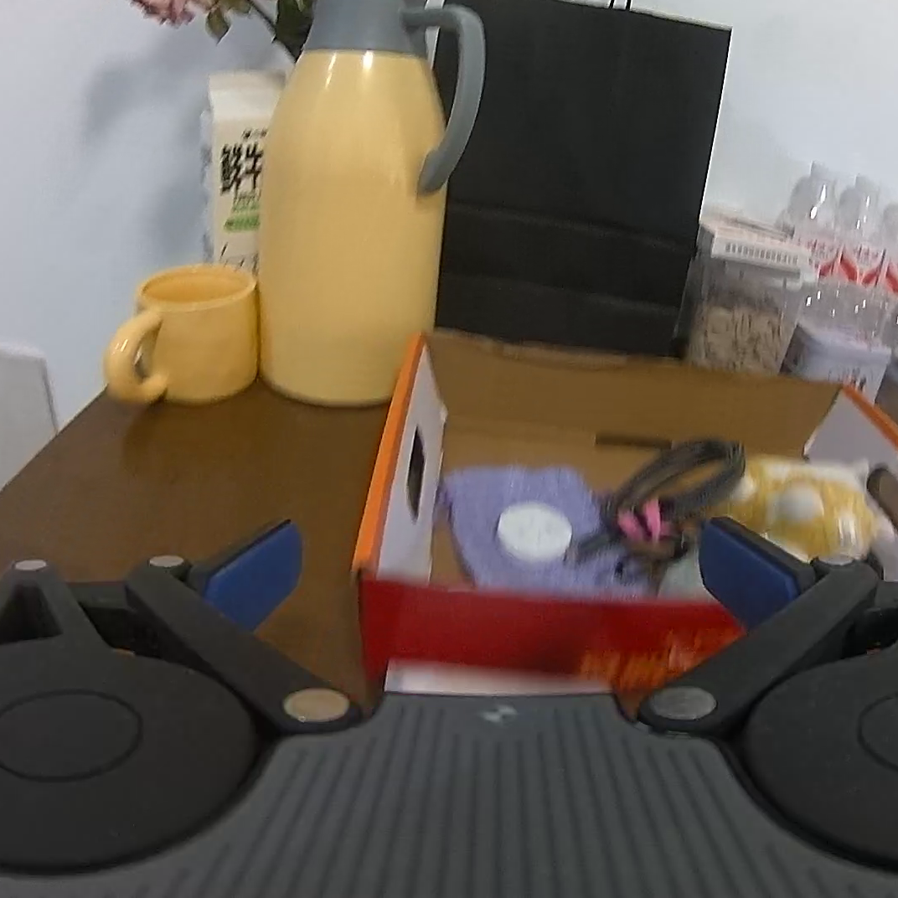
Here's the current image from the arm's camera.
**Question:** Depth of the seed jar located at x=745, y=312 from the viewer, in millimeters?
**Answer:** About 555 millimeters from the camera.

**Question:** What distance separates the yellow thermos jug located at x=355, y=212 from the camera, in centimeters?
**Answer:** Depth: 39.7 centimeters.

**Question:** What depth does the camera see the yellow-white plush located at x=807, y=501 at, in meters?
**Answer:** I'd estimate 0.279 meters.

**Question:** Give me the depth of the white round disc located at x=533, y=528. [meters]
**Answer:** Its depth is about 0.336 meters.

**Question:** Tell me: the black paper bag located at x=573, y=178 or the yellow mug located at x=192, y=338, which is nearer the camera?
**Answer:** Looks like the yellow mug.

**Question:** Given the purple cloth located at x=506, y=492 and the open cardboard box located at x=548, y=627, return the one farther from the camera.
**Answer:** That would be the purple cloth.

